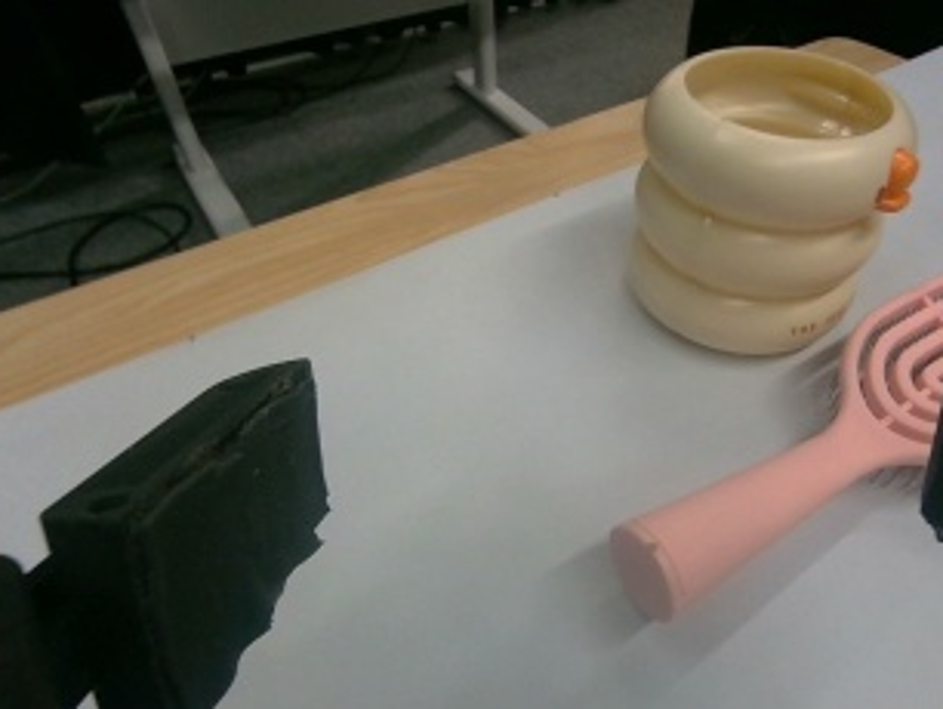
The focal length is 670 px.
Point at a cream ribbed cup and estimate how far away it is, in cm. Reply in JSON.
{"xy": [768, 192], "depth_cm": 22.9}
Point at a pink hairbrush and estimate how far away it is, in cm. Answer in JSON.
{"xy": [849, 430], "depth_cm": 23.2}
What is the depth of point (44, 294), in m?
1.26
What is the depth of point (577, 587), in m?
0.22
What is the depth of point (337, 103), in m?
1.78
